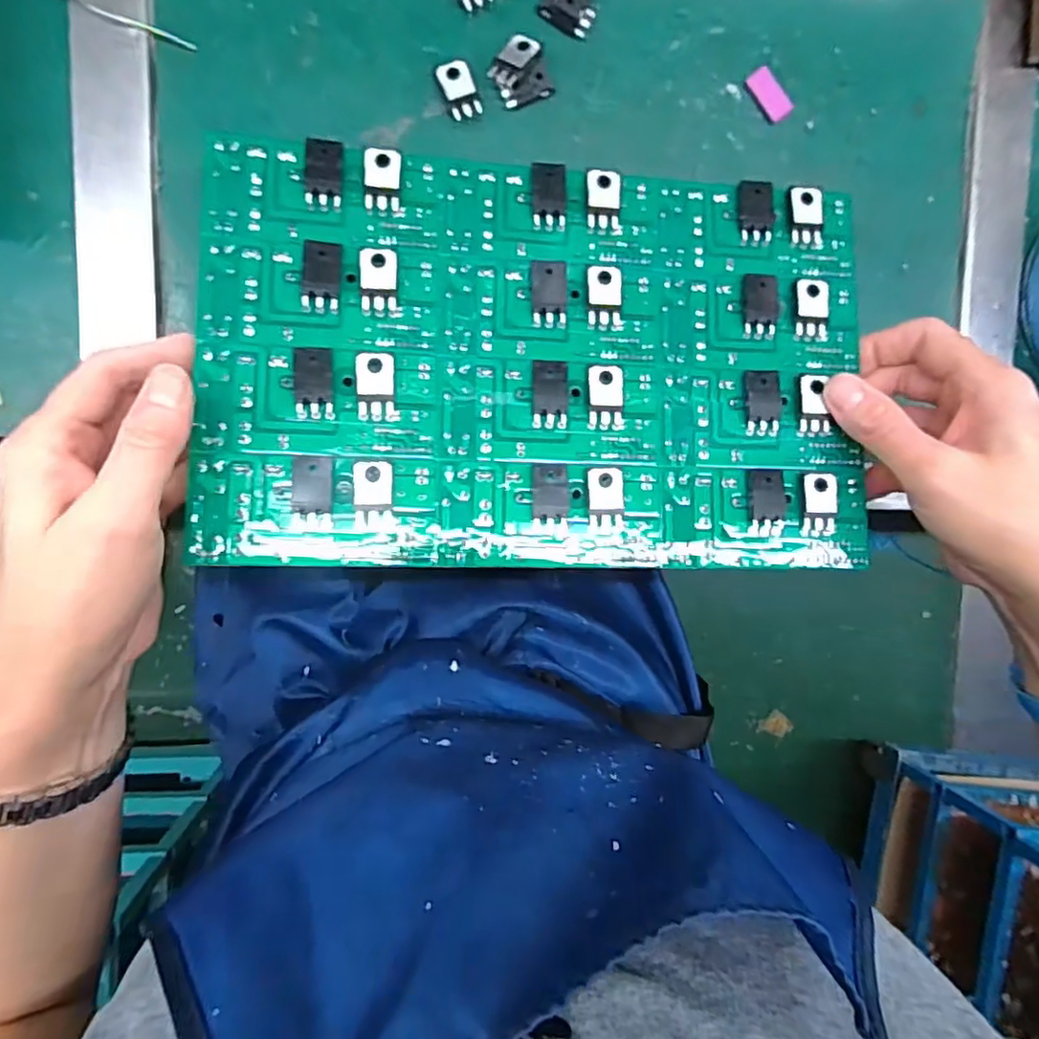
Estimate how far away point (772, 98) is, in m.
0.302
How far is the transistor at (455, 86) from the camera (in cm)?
28.6
